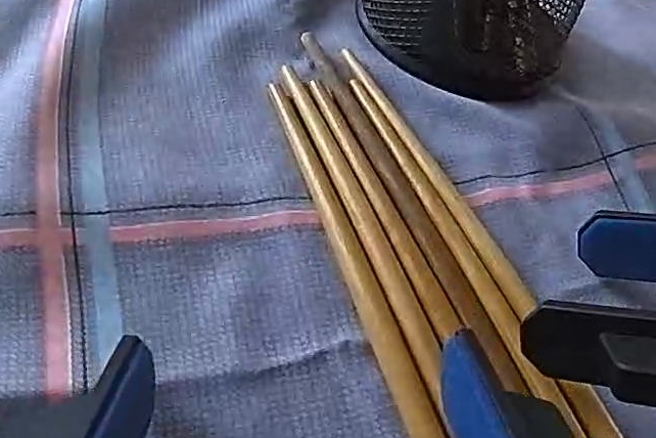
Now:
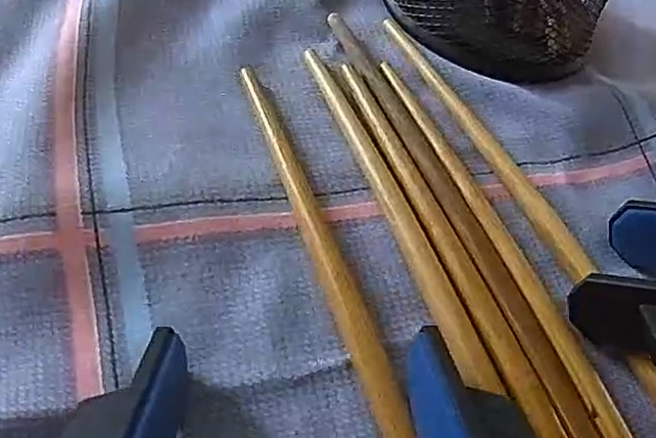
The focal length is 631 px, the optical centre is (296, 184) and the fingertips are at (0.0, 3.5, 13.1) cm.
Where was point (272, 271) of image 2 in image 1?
[238, 271]
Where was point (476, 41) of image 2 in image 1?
[445, 60]
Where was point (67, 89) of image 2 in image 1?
[52, 98]
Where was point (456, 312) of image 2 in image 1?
[416, 318]
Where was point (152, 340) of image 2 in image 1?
[118, 346]
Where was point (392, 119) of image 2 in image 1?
[358, 133]
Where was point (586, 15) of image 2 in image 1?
[553, 36]
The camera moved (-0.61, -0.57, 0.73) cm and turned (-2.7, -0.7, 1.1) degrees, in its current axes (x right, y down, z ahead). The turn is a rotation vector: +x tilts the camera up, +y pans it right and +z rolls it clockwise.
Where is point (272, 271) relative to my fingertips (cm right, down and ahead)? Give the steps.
Same point in image 1: (238, 271)
Lens distortion: small
Corrected for the turn = (238, 271) rotated by (2.7, 0.7, -1.1) degrees = (247, 242)
Disparity in y = 242 - 271 = -29 px
Pixels from centre = 242 - 184 = 58 px
Depth = (focal length * move down - pixels from centre * move ahead) / disparity = (631 * (-0.57) - 58 * 0.73) / (-29) = (-359.67 - 42.34) / (-29) = -402.01 / (-29) = 13.9 cm
Right of the camera = (x - centre x) * depth / focal length = (272 - 296) * 13.9 / 631 = -0.5 cm
Down from the camera = (y - centre y) * depth / focal length = (271 - 184) * 13.9 / 631 = 1.9 cm
From the fingertips = (right, down, depth) - fingertips = (-0.5, 1.9, 13.9) - (0.0, 3.5, 13.1) = (-0.5, -1.6, 0.8) cm
Between the fingers? maybe
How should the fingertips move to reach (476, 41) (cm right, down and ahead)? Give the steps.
Same point in image 1: (445, 60)
Lens distortion: too large to triangulate
Estimated depth ≈ 19.2 cm
Right of the camera ≈ 5.7 cm
Down from the camera ≈ -4.6 cm
From the fingertips = (right, down, depth) - fingertips = (5.7, -4.6, 19.2) - (0.0, 3.5, 13.1) = (5.7, -8.1, 6.1) cm
Between the fingers? no
